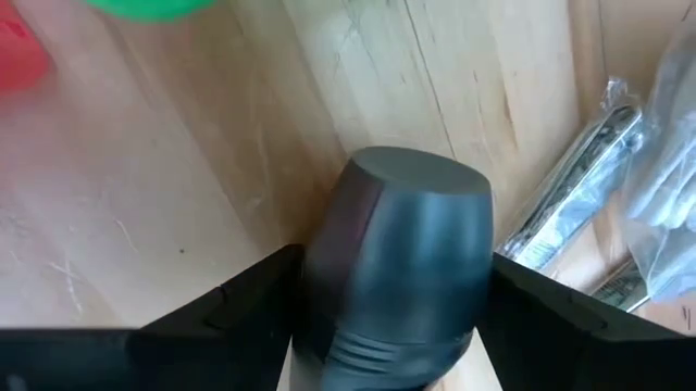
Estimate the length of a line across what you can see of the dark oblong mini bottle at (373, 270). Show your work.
Actual size ≈ 4.5 cm
Opposite edges: (301, 265), (488, 279)
Size in pixels = √((488 - 301)² + (279 - 265)²) = 188 px
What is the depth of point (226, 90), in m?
0.079
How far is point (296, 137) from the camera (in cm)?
8.7
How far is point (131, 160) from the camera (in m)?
0.079
